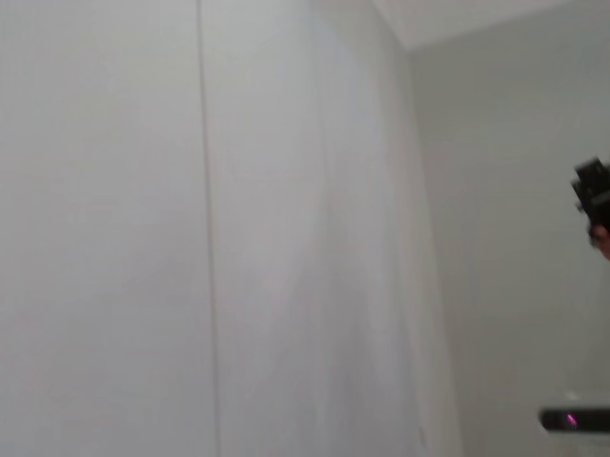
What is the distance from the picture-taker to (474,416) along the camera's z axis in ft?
5.061

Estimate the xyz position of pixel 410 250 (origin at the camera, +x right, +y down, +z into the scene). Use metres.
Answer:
(0.270, 0.048, 1.408)

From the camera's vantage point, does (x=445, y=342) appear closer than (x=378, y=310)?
No

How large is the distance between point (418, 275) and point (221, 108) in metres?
0.830

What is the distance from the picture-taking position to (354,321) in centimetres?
101.1

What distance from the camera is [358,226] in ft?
3.669

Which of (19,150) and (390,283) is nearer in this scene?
(19,150)

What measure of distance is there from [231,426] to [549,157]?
1281mm

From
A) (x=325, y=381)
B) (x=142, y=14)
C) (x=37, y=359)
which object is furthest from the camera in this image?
(x=325, y=381)

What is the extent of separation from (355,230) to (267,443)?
49.5 cm

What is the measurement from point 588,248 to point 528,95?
1.543 feet

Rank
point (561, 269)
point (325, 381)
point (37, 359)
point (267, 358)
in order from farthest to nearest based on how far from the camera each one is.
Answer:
point (561, 269) → point (325, 381) → point (267, 358) → point (37, 359)

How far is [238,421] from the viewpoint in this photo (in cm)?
66.3

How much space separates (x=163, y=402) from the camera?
22.13 inches

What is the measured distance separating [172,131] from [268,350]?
300 millimetres

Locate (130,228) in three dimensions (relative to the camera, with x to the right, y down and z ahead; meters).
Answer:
(-0.163, -0.002, 0.564)

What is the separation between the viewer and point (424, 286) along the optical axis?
1459 mm

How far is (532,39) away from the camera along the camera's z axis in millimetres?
1694

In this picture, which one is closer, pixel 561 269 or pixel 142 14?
pixel 142 14

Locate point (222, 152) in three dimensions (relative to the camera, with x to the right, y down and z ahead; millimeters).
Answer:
(-97, -100, 736)

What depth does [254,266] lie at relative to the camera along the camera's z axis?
75.3 centimetres

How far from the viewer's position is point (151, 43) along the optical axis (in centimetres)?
64.9

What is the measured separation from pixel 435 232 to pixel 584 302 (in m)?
0.432
